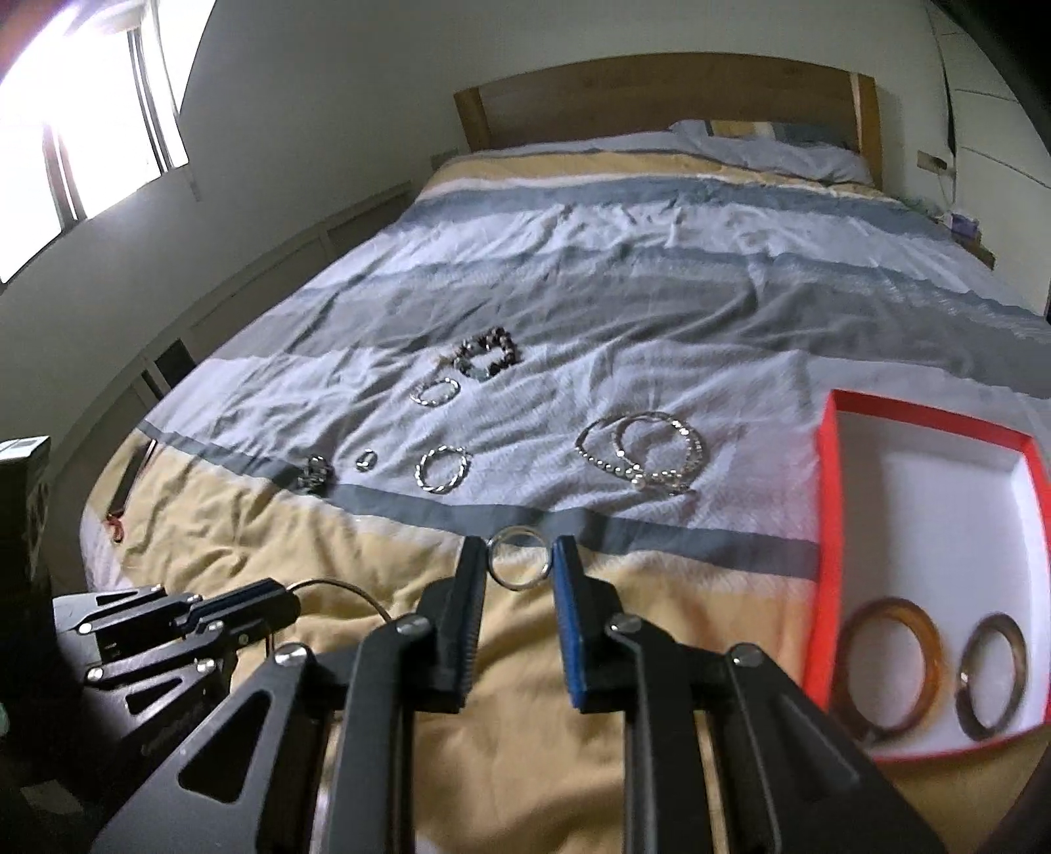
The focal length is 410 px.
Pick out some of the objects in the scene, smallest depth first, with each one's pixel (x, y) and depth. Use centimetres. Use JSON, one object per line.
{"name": "silver twisted bracelet", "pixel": [625, 469], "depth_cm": 23.6}
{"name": "dark beaded bracelet", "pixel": [497, 336], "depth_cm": 38.8}

